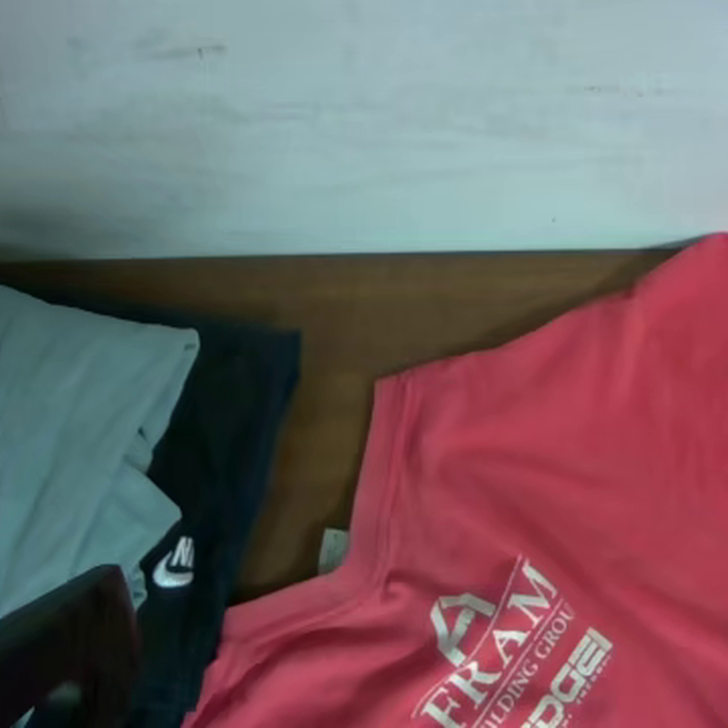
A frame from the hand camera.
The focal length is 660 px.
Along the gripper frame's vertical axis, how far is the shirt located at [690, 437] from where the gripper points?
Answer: 14.3 cm down
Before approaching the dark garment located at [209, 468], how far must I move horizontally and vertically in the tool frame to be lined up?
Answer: 12.8 cm left, then 12.7 cm down
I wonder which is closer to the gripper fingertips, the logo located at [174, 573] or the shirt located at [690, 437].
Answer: the logo
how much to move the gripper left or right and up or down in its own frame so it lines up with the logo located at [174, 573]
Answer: 13.8 cm left, then 16.2 cm down
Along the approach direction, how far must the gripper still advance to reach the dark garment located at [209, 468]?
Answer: 21.2 cm
